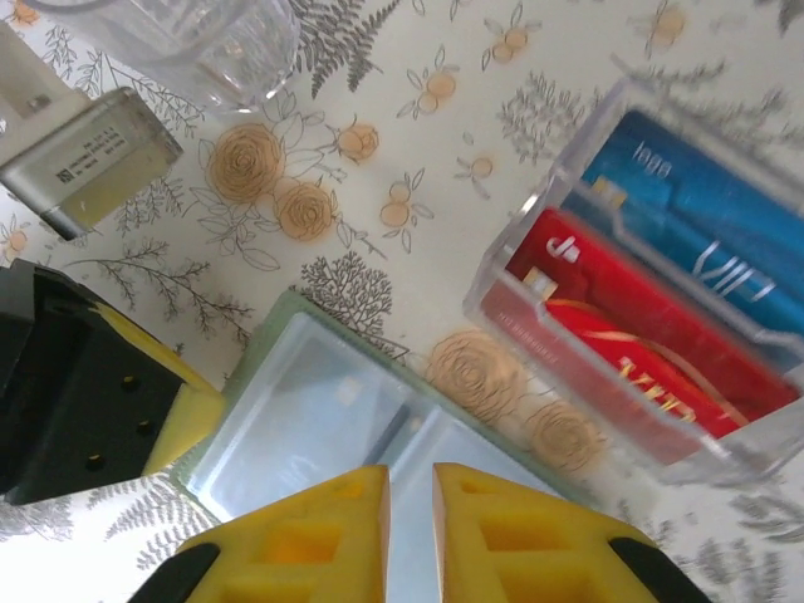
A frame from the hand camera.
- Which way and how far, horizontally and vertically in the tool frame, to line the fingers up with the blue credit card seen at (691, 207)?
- right 0.083 meters, up 0.036 meters
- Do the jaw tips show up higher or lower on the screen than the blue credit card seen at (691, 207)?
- lower
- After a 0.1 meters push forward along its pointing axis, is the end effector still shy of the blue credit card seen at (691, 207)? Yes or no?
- no
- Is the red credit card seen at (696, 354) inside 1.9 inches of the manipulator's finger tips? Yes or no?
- no
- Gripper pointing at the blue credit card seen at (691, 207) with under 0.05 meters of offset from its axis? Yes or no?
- no
